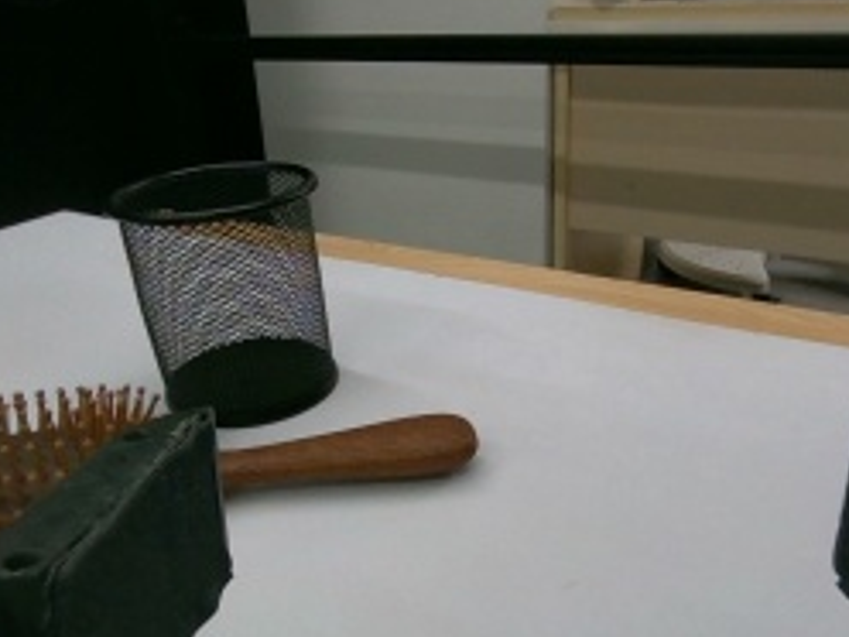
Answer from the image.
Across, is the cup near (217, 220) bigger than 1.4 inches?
Yes

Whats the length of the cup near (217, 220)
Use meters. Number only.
0.129

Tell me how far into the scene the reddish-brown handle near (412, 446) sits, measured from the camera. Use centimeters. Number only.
28.6

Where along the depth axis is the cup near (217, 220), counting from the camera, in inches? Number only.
11.4

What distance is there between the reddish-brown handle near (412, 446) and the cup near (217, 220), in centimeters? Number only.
11.6

